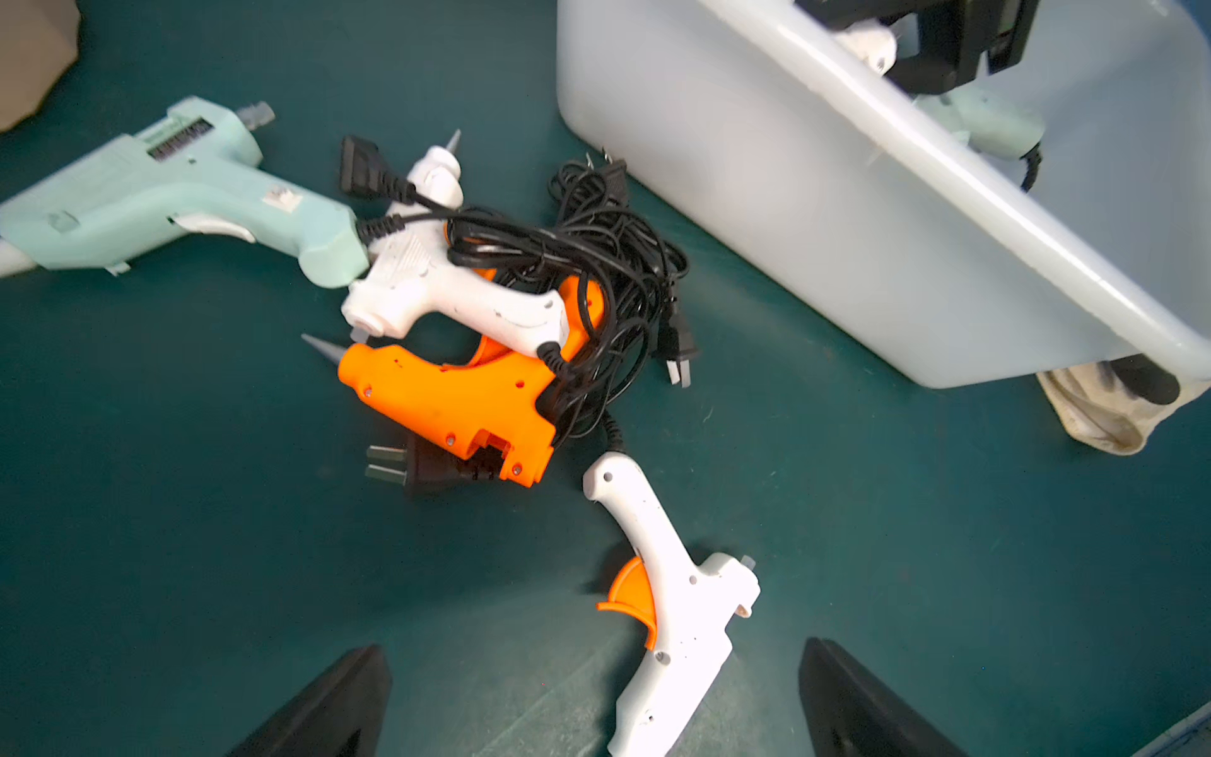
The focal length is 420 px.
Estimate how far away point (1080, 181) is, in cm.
30.1
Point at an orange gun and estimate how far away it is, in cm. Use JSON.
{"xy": [468, 405], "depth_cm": 18.4}
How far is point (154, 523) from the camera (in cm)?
16.8
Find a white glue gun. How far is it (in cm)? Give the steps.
Pixel: (683, 597)
Edges: (598, 608), (759, 592)
Size in the image = sqrt((759 - 598)**2 + (608 - 592)**2) = 162 px
Actual size ~ 8.2 cm
Distance from the camera = focal length * actual size / size in the image = 420 * 8.2 / 162 = 21.3 cm
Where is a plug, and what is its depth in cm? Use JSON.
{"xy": [675, 351], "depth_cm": 22.5}
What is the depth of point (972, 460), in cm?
29.9
